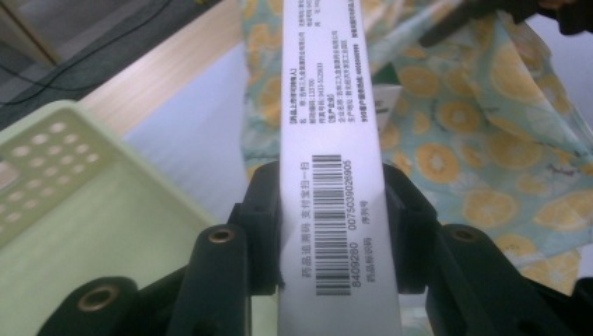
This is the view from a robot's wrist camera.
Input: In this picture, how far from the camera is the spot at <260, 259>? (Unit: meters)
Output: 0.067 metres
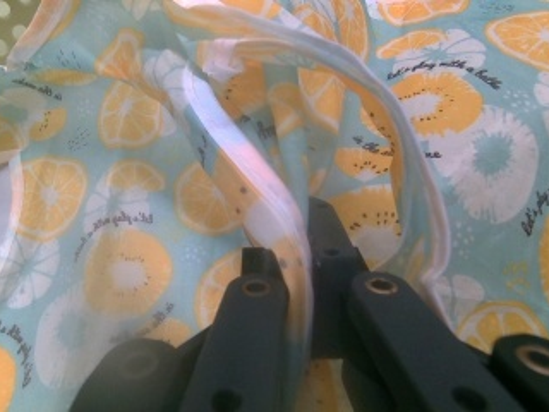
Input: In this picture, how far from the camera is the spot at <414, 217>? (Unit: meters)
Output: 0.131 metres
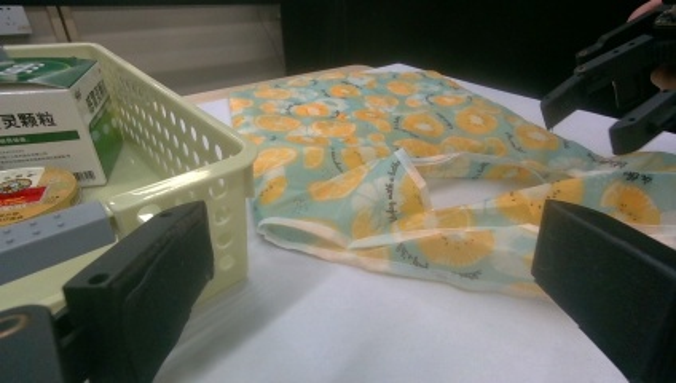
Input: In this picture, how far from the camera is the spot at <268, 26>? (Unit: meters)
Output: 1.621 metres
